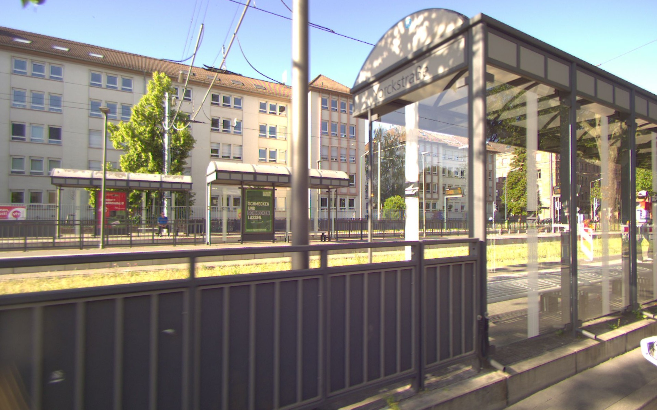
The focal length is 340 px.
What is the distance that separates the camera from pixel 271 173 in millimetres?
12847

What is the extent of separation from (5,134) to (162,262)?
37.1 meters

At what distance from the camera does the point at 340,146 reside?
46.2 metres

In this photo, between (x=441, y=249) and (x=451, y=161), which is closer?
(x=441, y=249)

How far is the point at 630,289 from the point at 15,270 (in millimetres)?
12057

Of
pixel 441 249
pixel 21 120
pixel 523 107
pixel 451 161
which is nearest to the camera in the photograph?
pixel 523 107

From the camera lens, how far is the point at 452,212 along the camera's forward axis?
6527cm

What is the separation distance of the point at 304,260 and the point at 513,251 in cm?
794

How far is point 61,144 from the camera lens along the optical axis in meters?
35.5

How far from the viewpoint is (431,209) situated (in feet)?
191

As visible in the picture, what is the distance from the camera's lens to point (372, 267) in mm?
9233

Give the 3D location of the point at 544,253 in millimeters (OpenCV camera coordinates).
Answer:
(7916, 1619, 12481)

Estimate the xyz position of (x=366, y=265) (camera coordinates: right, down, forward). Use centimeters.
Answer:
(103, 160, 969)

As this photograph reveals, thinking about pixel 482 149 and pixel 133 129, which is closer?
pixel 482 149

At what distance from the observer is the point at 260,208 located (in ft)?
47.1

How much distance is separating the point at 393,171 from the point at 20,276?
49.1 meters

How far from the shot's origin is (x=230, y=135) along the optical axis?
44.4 m

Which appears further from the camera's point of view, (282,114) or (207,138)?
(207,138)

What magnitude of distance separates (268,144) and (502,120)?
43.7 metres

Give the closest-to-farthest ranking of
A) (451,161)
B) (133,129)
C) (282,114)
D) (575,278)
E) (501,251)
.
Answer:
(282,114), (575,278), (501,251), (133,129), (451,161)

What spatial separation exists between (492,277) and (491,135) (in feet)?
7.80

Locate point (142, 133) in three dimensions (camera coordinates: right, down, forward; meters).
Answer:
(-17.20, -6.49, 30.73)

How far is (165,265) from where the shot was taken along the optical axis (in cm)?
910
